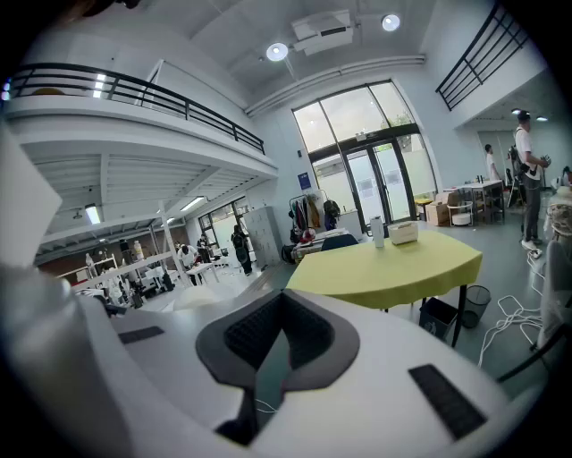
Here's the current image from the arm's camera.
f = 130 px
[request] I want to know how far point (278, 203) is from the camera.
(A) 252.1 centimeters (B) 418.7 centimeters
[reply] B
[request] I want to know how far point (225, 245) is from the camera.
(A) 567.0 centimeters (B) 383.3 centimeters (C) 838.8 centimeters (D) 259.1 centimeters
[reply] A
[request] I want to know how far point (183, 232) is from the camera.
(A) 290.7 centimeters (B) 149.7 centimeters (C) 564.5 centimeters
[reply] C
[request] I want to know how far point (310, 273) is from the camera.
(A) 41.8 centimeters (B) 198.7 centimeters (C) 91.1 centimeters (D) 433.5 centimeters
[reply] C
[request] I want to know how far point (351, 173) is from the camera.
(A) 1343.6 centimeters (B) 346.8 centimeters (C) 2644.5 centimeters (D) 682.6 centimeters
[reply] B
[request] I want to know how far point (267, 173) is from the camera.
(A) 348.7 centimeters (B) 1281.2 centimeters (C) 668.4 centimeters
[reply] A
